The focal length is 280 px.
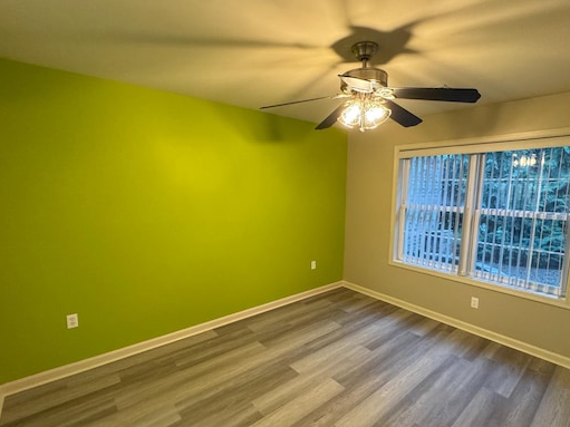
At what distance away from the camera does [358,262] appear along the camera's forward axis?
13.1ft

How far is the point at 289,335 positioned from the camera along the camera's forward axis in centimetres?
284

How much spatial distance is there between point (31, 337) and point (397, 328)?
315 cm

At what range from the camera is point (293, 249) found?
3.65 meters

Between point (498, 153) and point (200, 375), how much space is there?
339 centimetres

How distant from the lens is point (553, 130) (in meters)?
2.24

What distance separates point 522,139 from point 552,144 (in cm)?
23

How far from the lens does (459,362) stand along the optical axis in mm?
2283

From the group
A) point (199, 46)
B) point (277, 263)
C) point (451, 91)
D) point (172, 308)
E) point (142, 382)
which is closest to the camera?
point (451, 91)

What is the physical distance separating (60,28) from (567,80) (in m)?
3.36

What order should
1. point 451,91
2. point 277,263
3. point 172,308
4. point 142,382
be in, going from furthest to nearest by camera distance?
point 277,263, point 172,308, point 142,382, point 451,91

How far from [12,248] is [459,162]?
3.96 metres

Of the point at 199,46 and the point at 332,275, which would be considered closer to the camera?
the point at 199,46

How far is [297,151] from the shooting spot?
3.55 meters

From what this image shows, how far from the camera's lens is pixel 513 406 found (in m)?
1.79

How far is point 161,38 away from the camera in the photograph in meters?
1.74

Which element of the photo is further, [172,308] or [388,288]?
[388,288]

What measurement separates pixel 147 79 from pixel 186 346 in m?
2.35

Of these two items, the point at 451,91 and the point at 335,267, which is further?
the point at 335,267

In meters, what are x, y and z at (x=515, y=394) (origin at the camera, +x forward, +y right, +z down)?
(1.90, 1.72, 1.35)

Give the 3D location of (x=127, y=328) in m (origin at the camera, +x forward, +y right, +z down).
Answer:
(2.58, -1.36, 1.02)

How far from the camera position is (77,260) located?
2351mm

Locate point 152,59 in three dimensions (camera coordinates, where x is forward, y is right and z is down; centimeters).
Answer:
(203, -88, -103)
